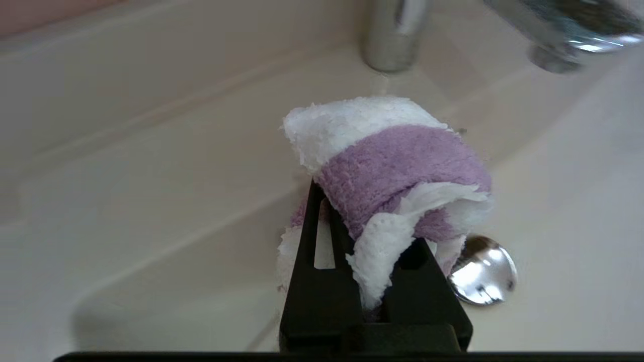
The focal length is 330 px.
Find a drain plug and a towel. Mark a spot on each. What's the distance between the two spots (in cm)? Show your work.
Drain plug: at (483, 271), depth ≈ 30.9 cm
Towel: at (392, 166), depth ≈ 8.6 cm
Offset across the image ≈ 15.9 cm
Depth offset = 30.9 - 8.6 = 22.3 cm
Distance = sqrt(offset across the image^2 + depth offset^2) = sqrt(15.9^2 + 22.3^2) = 27.4 cm
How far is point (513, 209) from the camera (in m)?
0.341
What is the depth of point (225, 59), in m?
0.288
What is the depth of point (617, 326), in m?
0.291
